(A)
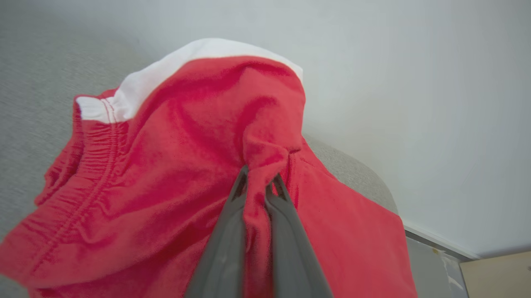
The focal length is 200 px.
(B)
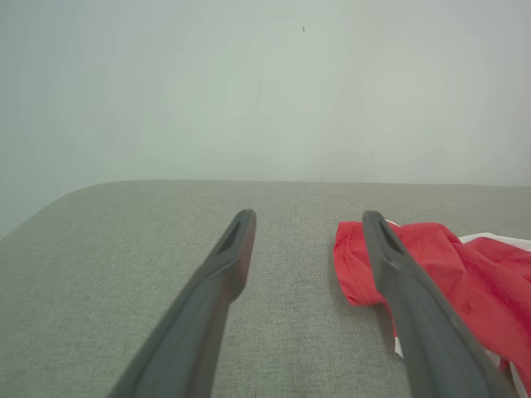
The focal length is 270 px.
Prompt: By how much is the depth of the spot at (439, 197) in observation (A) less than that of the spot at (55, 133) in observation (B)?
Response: 9.0cm

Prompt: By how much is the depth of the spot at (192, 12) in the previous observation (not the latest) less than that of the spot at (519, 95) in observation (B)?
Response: 21.7cm

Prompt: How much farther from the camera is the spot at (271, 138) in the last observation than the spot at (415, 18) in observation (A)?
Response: 33.4cm

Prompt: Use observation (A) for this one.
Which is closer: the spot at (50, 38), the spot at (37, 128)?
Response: the spot at (37, 128)

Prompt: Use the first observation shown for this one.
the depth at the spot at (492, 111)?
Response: 34.9cm

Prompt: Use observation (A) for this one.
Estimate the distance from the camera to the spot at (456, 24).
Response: 27.8cm

